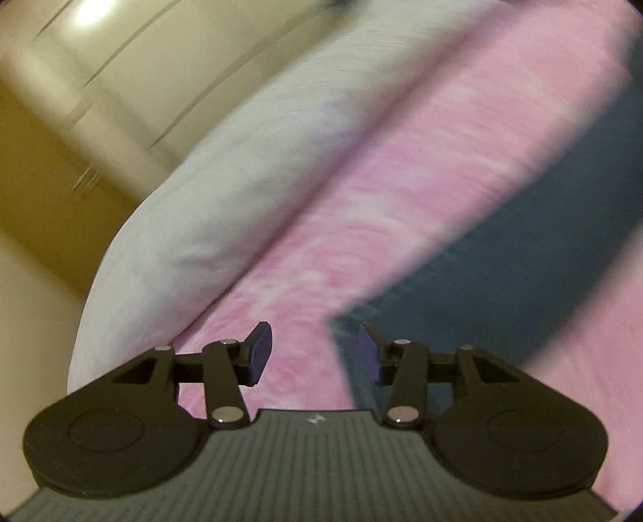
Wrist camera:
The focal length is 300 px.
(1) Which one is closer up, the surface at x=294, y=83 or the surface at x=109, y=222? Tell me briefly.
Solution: Closer: the surface at x=294, y=83
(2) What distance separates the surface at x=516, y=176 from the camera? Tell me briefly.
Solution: Maybe 24.3 centimetres.
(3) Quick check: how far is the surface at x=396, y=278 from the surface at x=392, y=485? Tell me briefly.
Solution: Around 24.3 centimetres.
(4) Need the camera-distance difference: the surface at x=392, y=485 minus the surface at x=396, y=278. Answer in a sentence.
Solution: My estimate is -23.3 centimetres.
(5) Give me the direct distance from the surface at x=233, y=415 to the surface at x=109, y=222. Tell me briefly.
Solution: Just about 177.7 centimetres.
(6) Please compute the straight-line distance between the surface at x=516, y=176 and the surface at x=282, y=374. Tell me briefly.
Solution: About 31.4 centimetres, straight-line.
